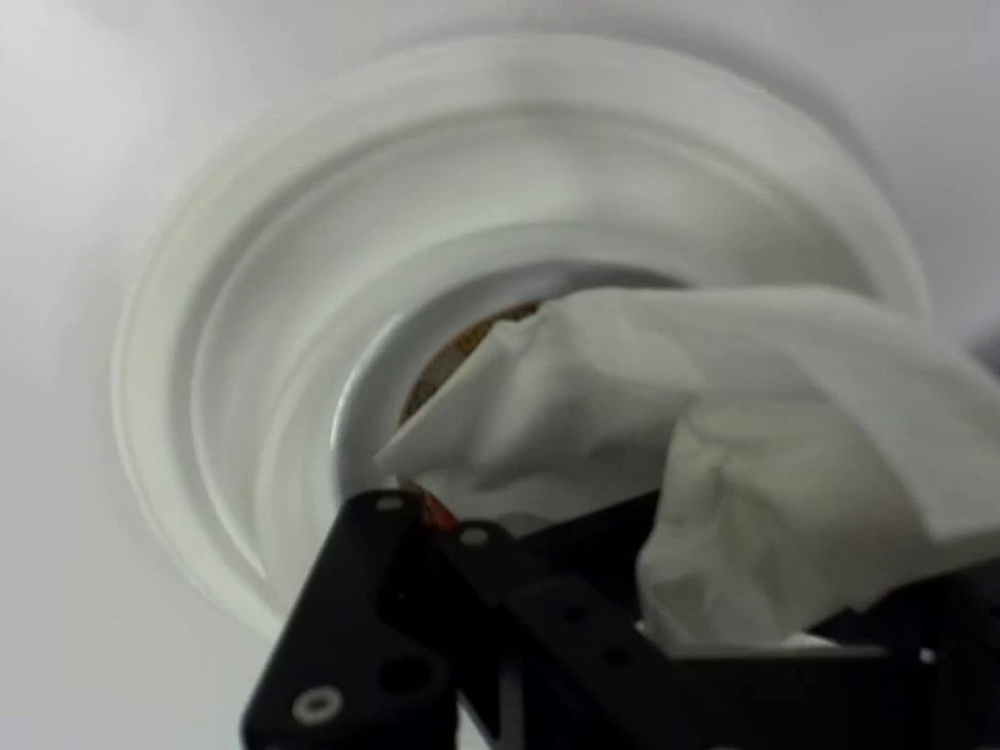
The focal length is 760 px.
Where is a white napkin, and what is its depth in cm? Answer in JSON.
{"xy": [804, 501], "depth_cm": 12.0}
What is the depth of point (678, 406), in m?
0.141
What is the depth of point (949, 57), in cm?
12.6
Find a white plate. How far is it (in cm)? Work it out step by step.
Location: (513, 170)
Edges: (121, 447), (802, 115)
Apparent span = √((802 − 121)² + (447 − 115)²) = 758 px
True span ≈ 14.0 cm
Distance from the camera = focal length × true span / apparent span = 760 × 14.0 / 758 = 14.0 cm
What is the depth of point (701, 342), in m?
0.137
